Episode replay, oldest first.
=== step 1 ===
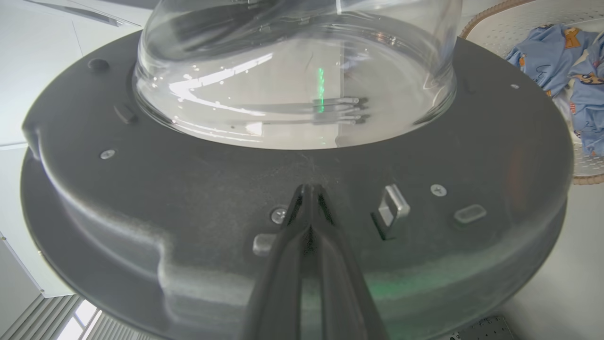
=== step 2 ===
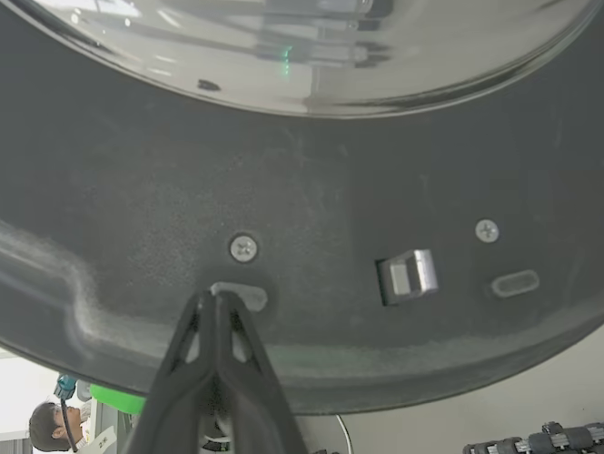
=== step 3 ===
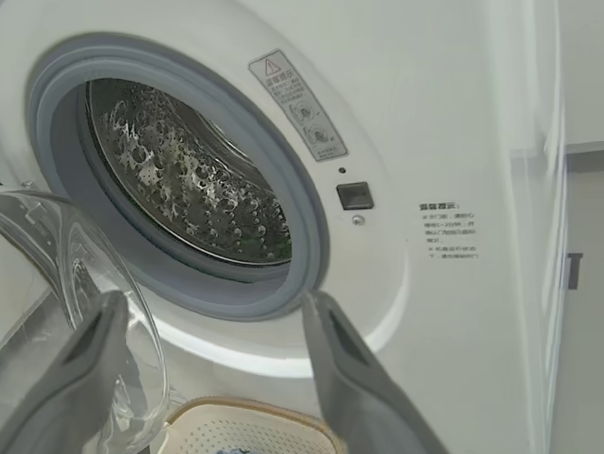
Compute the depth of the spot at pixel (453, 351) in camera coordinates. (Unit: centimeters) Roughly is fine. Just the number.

36

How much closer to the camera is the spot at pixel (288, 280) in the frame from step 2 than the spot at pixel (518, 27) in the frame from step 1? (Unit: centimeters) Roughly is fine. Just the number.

16

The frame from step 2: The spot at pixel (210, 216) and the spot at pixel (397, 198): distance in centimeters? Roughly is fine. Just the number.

7

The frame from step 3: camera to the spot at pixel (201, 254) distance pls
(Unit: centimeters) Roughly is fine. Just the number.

56

